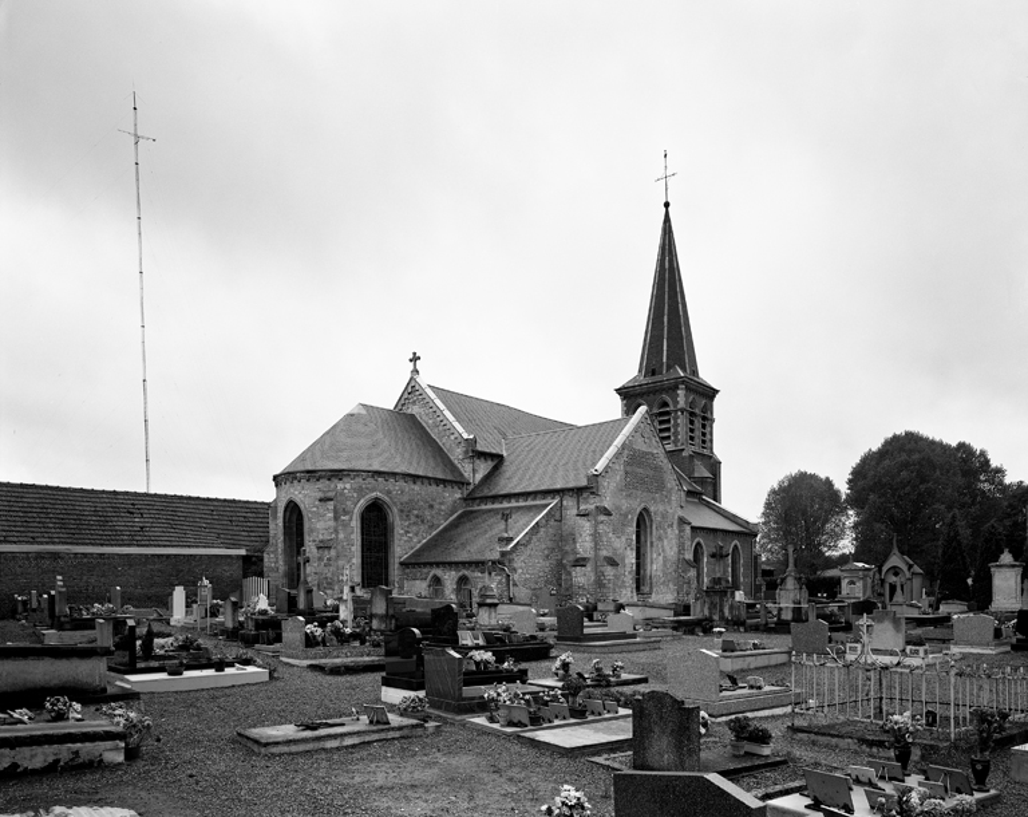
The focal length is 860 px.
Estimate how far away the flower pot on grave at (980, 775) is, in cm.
814.8
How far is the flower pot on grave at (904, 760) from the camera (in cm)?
860.9
